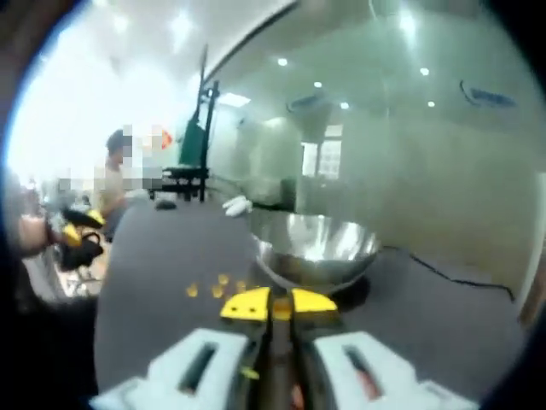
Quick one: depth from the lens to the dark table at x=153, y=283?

20.3 cm.

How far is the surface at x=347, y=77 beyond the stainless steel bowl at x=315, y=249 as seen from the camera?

24.0 cm.

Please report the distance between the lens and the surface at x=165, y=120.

232.8 cm.

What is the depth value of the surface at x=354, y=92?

55.5 cm.

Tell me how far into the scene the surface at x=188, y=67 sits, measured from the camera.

198.6 cm.

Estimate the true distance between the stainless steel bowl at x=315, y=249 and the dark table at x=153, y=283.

28.4 cm.

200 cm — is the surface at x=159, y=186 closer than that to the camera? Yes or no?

Yes.

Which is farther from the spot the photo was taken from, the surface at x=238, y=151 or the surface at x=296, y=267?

The surface at x=238, y=151.

